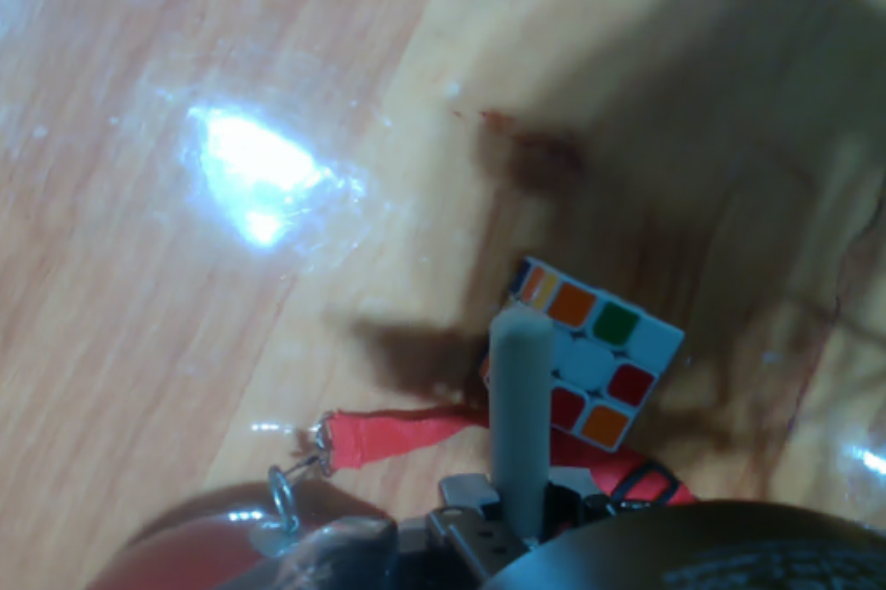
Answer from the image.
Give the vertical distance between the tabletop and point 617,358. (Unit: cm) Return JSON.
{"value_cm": 5.6}
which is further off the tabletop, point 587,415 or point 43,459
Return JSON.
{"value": "point 587,415"}
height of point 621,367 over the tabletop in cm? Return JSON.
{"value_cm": 5.7}
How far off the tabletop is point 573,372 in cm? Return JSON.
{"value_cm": 5.7}
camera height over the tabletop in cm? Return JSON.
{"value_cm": 34.8}
